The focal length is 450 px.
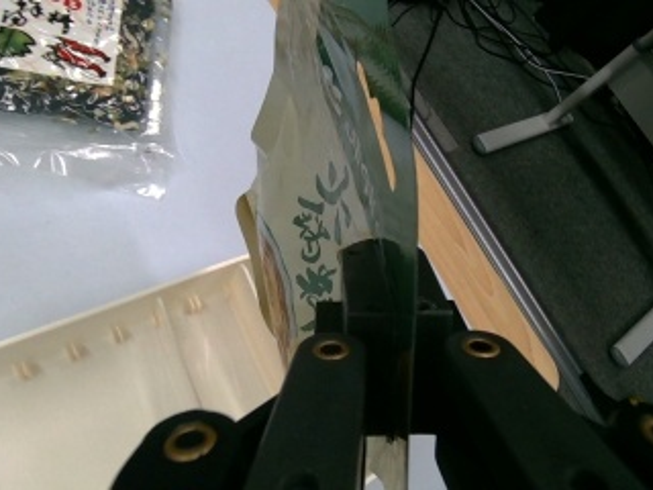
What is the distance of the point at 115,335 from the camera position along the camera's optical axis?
0.912 feet

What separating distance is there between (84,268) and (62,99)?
124 mm

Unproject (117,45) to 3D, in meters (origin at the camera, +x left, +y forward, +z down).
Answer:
(0.163, 0.351, -0.156)

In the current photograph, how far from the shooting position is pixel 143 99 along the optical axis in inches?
13.53

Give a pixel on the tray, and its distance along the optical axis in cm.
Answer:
[103, 376], 27.5 cm

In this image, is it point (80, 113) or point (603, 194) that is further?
point (603, 194)

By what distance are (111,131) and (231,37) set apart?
0.506ft

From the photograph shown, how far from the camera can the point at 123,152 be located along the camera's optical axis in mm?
327

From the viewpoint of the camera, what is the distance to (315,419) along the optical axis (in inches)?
2.19

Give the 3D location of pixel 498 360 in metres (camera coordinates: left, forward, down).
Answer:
(-0.026, 0.067, 0.018)

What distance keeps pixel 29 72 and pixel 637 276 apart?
1728mm

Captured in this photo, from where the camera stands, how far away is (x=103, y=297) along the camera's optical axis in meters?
0.30

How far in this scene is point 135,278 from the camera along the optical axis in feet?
1.01

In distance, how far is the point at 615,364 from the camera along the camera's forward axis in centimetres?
129.9

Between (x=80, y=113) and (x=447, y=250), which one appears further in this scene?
(x=447, y=250)

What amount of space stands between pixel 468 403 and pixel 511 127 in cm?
159.5

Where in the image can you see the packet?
[339,205]

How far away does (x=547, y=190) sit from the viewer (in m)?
1.47

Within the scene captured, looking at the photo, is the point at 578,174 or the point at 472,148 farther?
the point at 578,174
